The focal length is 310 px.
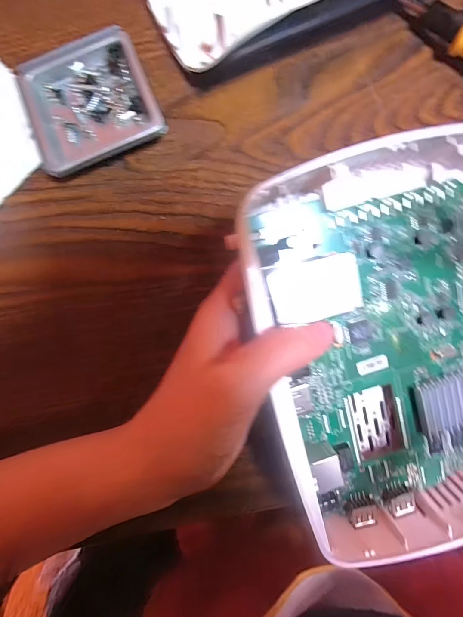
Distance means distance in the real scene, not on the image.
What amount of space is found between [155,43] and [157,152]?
2.50 inches

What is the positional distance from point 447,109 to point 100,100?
0.203 meters

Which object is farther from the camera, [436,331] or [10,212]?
[10,212]

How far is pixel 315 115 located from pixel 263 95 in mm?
33

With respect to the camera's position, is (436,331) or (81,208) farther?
(81,208)

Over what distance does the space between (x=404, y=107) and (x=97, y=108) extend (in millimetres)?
180

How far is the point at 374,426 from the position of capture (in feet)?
0.562

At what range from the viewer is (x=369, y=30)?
0.183 meters

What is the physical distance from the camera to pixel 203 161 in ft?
0.612

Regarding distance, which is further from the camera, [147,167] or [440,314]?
[147,167]

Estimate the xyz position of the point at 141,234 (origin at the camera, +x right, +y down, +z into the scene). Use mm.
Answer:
(-54, -44, 186)

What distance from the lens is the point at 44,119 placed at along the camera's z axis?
0.579 ft

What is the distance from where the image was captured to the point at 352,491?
0.167 meters

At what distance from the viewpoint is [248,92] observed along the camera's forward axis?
7.32 inches

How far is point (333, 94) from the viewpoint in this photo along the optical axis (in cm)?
18.5

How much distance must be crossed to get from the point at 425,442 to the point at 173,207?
0.634ft

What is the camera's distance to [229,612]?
199 mm

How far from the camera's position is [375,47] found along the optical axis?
0.184 metres

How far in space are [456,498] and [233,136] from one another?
9.31 inches

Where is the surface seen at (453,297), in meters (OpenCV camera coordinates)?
(0.111, -0.005, 0.156)

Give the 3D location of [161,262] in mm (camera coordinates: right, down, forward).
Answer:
(-43, -28, 189)
